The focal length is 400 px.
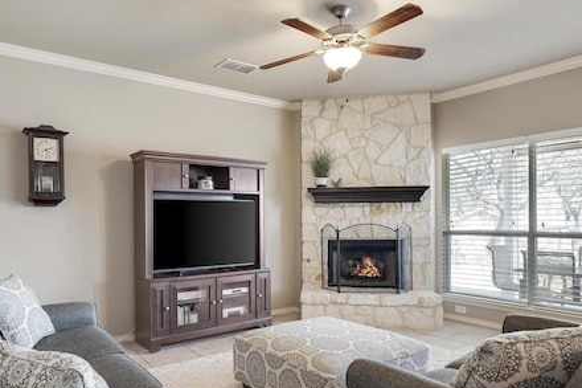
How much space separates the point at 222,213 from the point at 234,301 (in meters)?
0.96

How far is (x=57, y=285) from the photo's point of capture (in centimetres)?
347

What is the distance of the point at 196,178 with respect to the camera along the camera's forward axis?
4.32 meters

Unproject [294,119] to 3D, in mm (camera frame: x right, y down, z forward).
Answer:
(14, -988, 5524)

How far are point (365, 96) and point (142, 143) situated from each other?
282cm

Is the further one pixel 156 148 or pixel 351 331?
pixel 156 148

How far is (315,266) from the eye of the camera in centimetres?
511

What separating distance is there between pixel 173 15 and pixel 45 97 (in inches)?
60.7

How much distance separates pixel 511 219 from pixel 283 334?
132 inches

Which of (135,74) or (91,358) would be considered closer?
(91,358)

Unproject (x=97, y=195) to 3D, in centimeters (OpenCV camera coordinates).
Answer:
(-193, 1, 377)

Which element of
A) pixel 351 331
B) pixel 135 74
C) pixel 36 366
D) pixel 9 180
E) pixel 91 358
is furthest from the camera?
pixel 135 74

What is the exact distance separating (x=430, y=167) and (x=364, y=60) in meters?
1.74

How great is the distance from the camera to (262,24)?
3245 millimetres

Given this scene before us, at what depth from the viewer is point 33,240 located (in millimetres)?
3365

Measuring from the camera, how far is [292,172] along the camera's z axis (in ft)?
18.0

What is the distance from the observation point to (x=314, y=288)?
5.02 meters

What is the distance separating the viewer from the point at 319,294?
188 inches

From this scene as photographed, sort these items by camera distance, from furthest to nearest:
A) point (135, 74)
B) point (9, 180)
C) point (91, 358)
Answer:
1. point (135, 74)
2. point (9, 180)
3. point (91, 358)

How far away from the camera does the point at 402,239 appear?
5.08 m

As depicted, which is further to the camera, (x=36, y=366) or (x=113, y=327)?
(x=113, y=327)

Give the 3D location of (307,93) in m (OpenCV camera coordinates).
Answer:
(0.17, -1.22, 5.07)

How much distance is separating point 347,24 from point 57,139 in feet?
8.64
